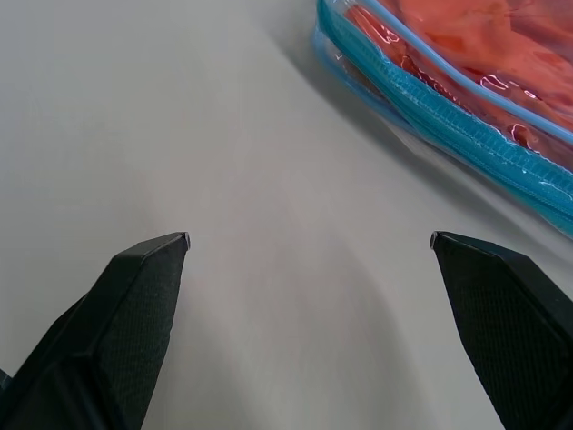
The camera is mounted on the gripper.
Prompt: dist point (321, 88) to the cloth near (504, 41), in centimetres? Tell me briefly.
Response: Approximately 8.9 cm.

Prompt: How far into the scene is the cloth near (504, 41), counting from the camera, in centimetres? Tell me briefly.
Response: Roughly 15.8 cm.

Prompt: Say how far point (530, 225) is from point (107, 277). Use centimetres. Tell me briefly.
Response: Just about 18.1 cm.

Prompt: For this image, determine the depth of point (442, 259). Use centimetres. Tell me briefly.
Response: 9.7 cm, roughly.

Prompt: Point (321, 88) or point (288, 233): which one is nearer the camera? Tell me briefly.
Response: That would be point (288, 233).

